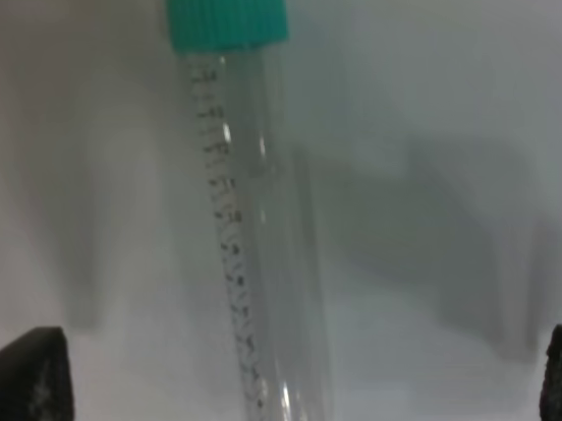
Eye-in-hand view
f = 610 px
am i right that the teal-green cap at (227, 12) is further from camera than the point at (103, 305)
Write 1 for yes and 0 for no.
0
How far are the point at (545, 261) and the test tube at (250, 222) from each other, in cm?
Around 6.6 cm.
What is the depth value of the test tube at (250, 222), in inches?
Around 5.3 in.
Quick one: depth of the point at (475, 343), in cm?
Around 13.9 cm.
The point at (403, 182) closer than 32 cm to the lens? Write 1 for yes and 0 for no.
1
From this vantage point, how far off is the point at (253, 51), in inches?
Around 5.1 in.
